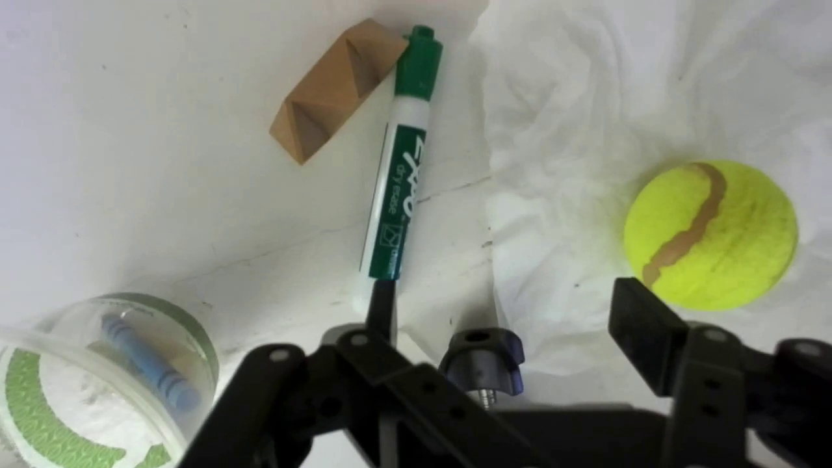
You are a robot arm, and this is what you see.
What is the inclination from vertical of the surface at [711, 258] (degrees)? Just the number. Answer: 58
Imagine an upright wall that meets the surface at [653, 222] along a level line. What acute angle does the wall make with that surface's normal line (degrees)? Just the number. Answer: 77
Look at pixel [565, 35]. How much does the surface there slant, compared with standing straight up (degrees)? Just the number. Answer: 85
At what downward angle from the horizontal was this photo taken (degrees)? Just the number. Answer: 79
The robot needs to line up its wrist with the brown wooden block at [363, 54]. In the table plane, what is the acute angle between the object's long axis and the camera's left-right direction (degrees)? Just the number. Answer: 47
